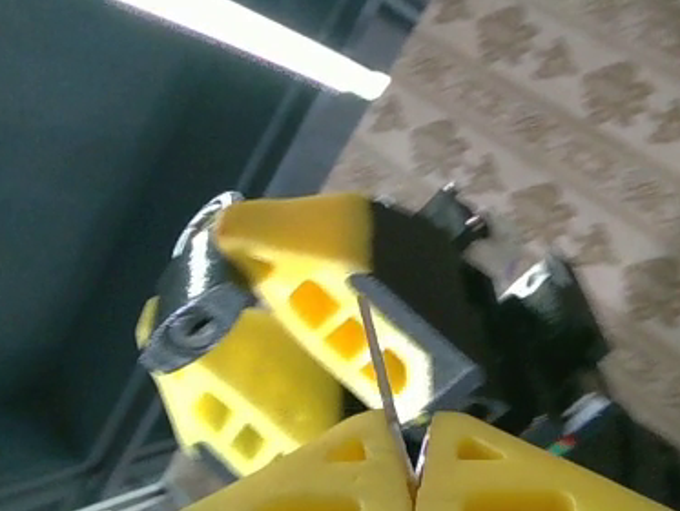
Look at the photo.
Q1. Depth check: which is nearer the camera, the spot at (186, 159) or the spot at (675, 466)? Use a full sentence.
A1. Measured from the camera, the closer of the spot at (186, 159) and the spot at (675, 466) is the spot at (675, 466).

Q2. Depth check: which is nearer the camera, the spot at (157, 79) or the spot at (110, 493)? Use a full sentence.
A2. Measured from the camera, the closer of the spot at (157, 79) and the spot at (110, 493) is the spot at (157, 79).

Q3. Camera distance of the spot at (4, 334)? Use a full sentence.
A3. The camera is separated from the spot at (4, 334) by 3.34 metres.

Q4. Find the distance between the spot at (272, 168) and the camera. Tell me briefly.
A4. The depth at the spot at (272, 168) is 3.27 metres.

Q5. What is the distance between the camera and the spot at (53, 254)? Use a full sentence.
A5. From where the picture was taken, the spot at (53, 254) is about 3.26 metres away.

